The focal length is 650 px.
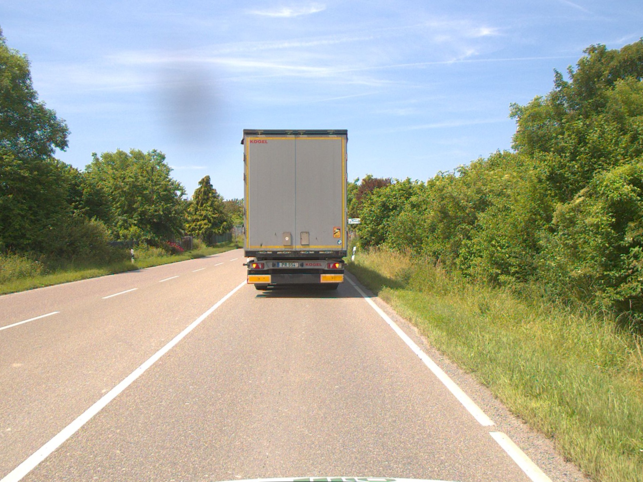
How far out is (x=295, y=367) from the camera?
7.57 meters

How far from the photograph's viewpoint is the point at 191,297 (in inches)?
640

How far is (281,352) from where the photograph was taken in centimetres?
853

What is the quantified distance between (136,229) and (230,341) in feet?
119

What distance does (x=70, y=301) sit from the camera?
1598cm

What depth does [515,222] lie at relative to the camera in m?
16.2

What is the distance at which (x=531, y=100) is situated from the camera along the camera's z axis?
1663 inches

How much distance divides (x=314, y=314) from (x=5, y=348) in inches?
223

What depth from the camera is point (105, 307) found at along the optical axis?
1421 cm

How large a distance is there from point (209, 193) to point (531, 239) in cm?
5812

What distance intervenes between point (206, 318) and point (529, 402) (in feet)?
25.0

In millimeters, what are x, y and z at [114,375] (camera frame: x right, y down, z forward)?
(-2280, 1415, 7105)

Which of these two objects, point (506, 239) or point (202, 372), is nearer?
point (202, 372)

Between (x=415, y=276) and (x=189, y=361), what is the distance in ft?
45.8

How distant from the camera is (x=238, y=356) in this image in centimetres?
824

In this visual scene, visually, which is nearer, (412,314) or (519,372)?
(519,372)

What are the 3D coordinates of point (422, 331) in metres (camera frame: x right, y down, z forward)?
(1.57, 1.34, 10.09)

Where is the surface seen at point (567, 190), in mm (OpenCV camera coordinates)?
(5546, -1093, 14712)

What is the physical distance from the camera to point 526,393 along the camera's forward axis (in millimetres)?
5834

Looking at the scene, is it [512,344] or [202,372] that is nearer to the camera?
[202,372]

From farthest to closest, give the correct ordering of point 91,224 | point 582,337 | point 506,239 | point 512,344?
point 91,224, point 506,239, point 582,337, point 512,344

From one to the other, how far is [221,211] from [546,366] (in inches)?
2620

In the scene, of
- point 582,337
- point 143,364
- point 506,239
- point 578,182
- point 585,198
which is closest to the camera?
point 143,364
